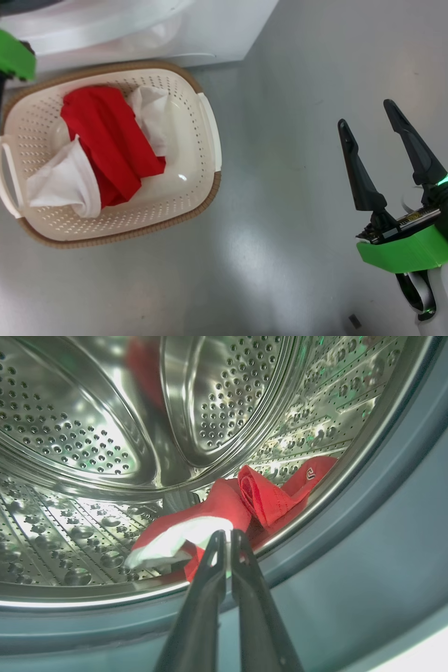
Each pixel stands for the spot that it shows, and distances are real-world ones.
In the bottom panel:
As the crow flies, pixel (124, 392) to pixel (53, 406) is 100mm.
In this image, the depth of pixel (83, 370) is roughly 302mm.
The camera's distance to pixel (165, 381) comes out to 320mm.
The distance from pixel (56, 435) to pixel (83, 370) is 102mm.
